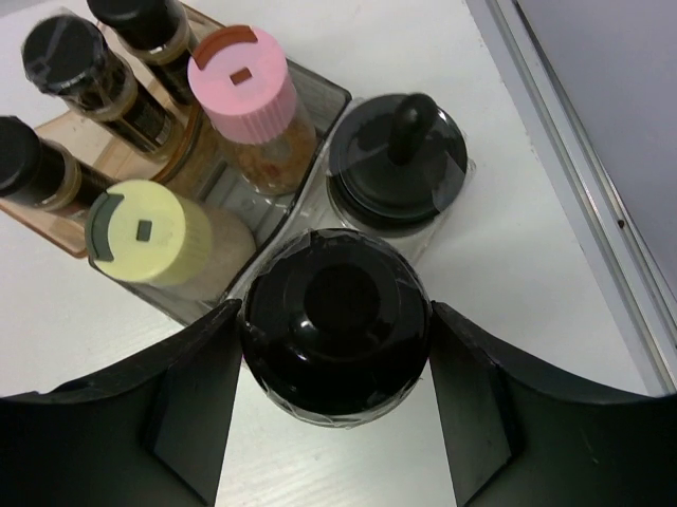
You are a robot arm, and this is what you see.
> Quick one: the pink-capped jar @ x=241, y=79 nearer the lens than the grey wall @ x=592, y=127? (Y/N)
Y.
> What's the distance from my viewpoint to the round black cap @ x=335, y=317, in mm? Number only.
114
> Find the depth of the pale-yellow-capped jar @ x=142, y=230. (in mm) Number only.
182
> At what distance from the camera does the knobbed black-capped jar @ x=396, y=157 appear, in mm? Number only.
170
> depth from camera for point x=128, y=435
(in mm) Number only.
68
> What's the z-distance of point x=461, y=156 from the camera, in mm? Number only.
182
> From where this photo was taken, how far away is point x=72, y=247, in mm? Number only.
229
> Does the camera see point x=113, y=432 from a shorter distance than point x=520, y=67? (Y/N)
Y.
